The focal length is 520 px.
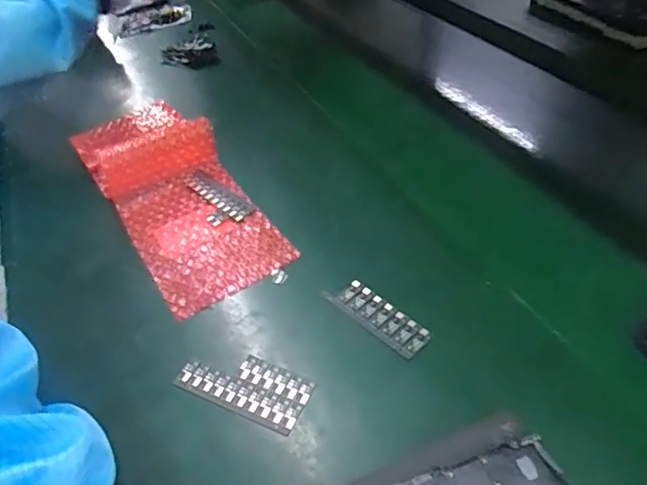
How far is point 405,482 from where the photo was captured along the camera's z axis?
295mm

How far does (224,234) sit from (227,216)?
0.99 inches

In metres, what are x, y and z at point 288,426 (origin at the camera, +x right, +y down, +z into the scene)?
(-0.024, 0.125, 0.355)

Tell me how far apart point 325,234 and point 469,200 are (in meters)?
0.176

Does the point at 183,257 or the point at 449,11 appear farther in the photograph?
the point at 449,11

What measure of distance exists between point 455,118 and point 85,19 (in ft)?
1.504

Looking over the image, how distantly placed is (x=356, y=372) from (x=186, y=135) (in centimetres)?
32.2

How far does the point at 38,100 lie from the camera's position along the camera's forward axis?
2.441 feet

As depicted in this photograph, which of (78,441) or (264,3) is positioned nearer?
(78,441)

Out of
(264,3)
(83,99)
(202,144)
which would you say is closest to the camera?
(202,144)

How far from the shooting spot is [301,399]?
36.6 centimetres

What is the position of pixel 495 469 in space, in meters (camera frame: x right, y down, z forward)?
(0.097, 0.128, 0.295)

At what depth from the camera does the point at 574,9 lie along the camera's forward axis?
78.3cm

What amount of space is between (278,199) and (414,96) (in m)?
0.227

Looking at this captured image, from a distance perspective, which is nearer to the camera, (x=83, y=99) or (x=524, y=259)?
(x=524, y=259)

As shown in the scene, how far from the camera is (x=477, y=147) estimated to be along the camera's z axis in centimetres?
60.0

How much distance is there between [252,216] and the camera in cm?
50.5

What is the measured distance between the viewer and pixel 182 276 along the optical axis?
1.527ft

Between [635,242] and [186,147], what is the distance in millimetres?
452

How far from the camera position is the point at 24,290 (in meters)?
0.477

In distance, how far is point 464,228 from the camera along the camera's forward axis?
0.522m

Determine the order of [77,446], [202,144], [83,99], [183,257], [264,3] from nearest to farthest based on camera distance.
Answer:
[77,446] → [183,257] → [202,144] → [83,99] → [264,3]

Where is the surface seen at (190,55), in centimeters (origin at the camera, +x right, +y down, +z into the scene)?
(-20.2, -28.5, 79.8)
